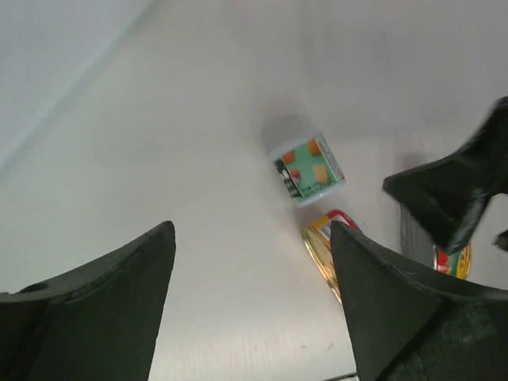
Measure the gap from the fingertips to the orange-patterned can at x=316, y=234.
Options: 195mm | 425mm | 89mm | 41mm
195mm

